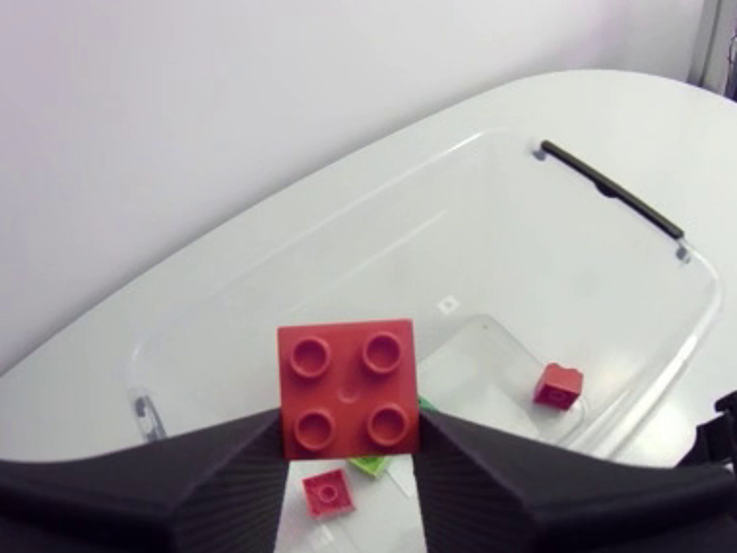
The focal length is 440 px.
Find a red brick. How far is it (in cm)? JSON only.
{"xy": [352, 389], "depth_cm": 10.1}
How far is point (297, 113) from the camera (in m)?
0.495
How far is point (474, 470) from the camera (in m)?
0.061
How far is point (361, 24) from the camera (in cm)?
45.3
